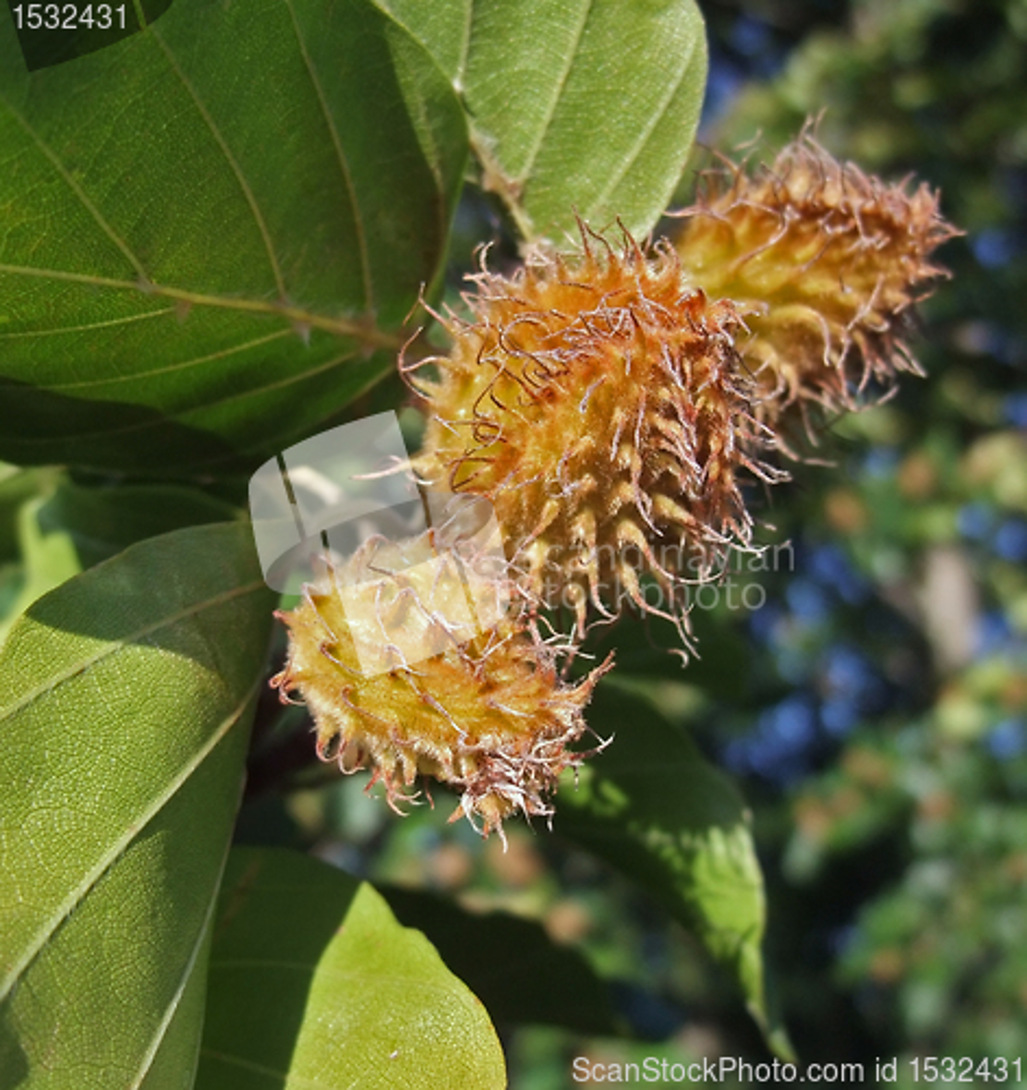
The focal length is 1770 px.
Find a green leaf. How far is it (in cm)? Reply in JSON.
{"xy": [672, 833], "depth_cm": 14.7}
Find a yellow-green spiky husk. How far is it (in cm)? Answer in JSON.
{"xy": [439, 696], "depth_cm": 11.0}
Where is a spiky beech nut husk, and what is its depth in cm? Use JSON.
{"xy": [600, 424], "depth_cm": 11.1}
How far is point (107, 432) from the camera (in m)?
0.12
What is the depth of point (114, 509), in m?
0.15
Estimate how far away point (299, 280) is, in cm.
11.7
